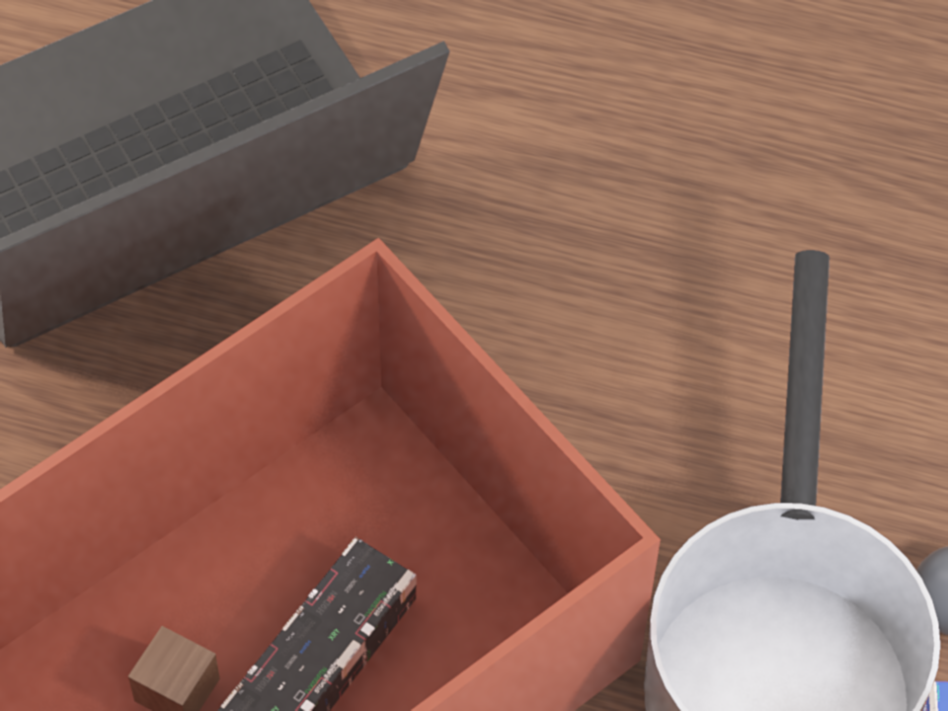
Question: Compute the depth of the laptop at pixel <165, 112> in camera coordinates.
Answer: About 6.1 ft from the camera.

Question: From where this photo was taken, how far away is the block at pixel <174, 673>?
Answer: Looks like 5.3 ft.

Question: Camera distance of the surface at <176, 92>?
Answer: The surface at <176, 92> sits about 6.2 ft away.

Question: How far into the scene is the surface at <763, 596>, counting from the camera?
Answer: I'd say 5.6 ft.

